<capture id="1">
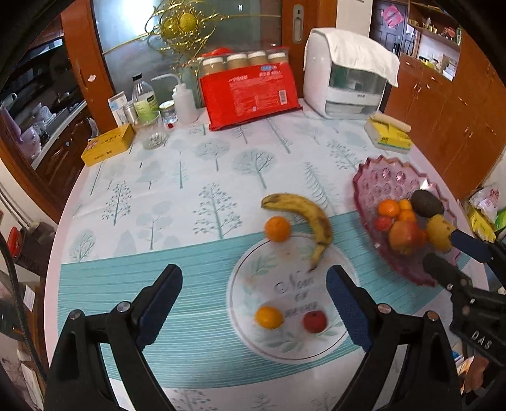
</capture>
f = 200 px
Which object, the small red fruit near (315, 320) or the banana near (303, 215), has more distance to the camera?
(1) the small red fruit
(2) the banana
2
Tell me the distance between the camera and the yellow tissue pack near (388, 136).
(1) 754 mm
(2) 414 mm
2
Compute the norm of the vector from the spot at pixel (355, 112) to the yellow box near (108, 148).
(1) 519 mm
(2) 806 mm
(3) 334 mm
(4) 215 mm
2
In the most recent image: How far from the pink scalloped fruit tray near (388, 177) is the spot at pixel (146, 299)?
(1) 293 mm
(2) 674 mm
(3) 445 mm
3
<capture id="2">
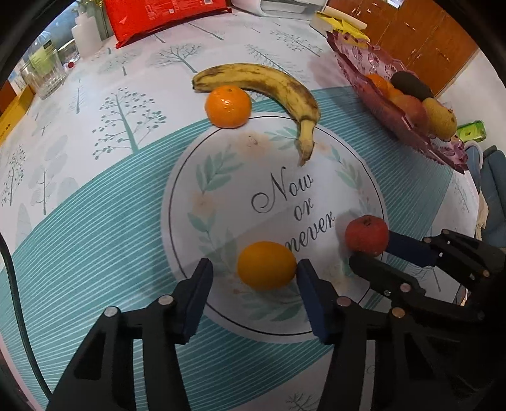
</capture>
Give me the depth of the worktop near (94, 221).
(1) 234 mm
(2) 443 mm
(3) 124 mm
3
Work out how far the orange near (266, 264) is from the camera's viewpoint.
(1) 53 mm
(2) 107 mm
2
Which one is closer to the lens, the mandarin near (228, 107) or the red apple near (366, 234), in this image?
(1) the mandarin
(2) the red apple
2
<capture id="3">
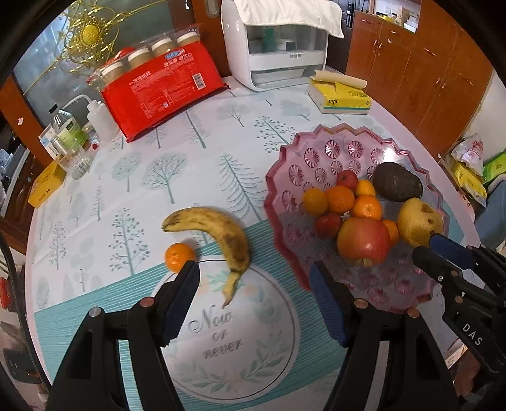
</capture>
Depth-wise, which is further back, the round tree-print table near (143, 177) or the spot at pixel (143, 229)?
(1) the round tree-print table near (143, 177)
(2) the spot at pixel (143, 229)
1
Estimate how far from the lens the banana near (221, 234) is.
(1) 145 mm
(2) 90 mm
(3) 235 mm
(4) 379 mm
3
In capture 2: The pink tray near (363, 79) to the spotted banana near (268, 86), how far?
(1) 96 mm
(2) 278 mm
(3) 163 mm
1
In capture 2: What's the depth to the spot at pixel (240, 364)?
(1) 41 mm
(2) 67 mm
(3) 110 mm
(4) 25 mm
3
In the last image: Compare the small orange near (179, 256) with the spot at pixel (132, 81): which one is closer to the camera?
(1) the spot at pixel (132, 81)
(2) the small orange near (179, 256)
2
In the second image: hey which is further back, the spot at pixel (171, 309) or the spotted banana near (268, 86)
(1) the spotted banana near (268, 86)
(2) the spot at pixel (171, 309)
1
